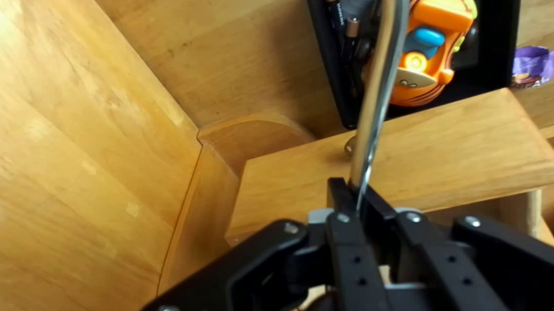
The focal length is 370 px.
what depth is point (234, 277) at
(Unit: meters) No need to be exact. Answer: 0.10 m.
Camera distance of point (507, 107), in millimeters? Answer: 234 mm.
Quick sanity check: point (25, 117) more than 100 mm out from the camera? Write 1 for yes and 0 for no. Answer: 1
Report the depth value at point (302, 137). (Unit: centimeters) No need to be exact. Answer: 47 cm.
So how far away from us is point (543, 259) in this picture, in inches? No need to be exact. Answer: 4 in.
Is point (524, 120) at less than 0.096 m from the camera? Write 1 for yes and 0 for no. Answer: 0
